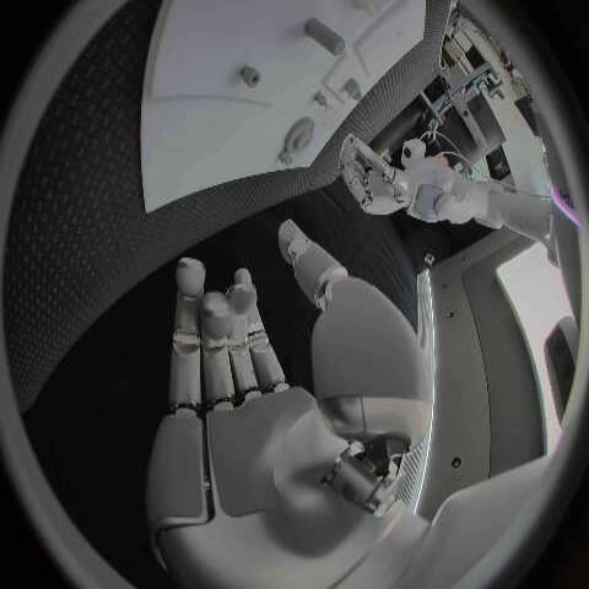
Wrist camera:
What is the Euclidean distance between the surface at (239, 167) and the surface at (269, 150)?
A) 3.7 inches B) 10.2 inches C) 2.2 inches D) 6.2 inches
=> C)
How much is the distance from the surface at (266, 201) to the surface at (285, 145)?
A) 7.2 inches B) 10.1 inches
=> A)
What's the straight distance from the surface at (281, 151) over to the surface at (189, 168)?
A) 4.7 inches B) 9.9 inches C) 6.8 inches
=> C)
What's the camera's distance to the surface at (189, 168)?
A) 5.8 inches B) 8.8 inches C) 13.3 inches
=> A)
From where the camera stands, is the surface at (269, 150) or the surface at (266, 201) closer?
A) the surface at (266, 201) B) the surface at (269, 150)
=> B)
